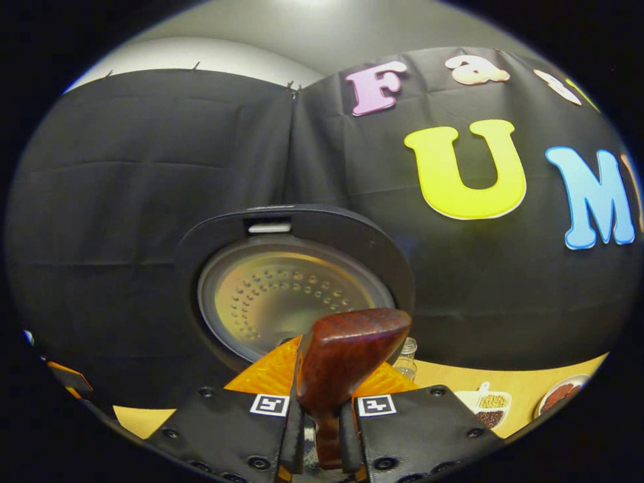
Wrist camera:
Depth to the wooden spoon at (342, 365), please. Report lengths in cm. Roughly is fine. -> 6 centimeters
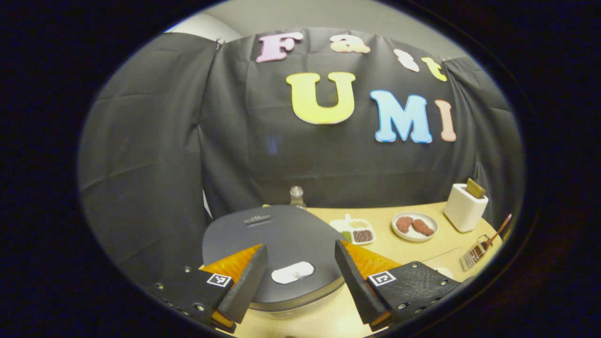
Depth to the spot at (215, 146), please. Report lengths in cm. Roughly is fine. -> 71 centimeters
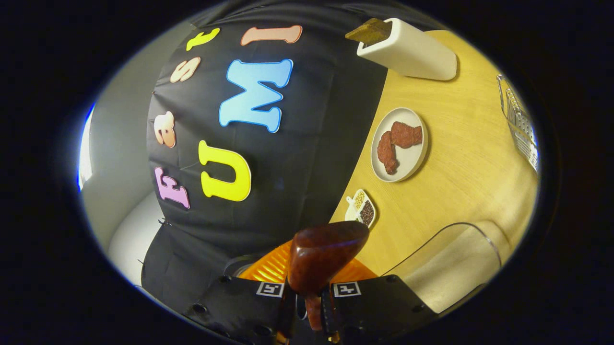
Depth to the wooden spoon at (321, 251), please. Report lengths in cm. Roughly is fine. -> 5 centimeters
